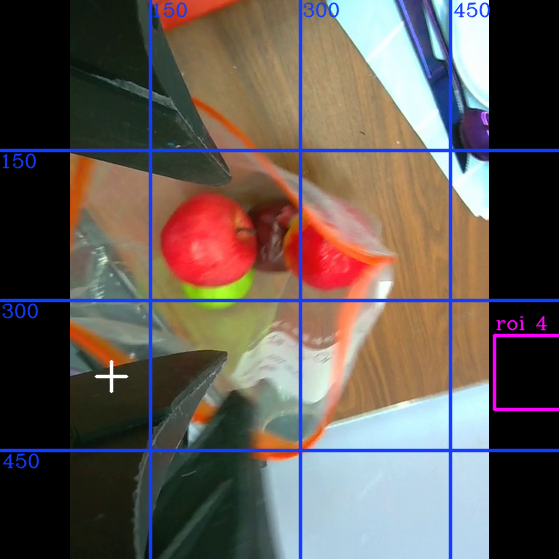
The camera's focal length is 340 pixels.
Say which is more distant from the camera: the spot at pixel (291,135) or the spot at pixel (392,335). The spot at pixel (392,335).
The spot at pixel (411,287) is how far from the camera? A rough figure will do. 46 centimeters.
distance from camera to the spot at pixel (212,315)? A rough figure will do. 46 centimeters.
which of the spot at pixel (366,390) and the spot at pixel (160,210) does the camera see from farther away The spot at pixel (366,390).
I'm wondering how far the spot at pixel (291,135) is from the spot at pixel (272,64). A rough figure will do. 6 centimeters.
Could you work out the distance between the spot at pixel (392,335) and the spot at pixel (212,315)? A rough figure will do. 27 centimeters.
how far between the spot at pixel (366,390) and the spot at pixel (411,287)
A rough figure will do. 22 centimeters.
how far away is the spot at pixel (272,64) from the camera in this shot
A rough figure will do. 30 centimeters.
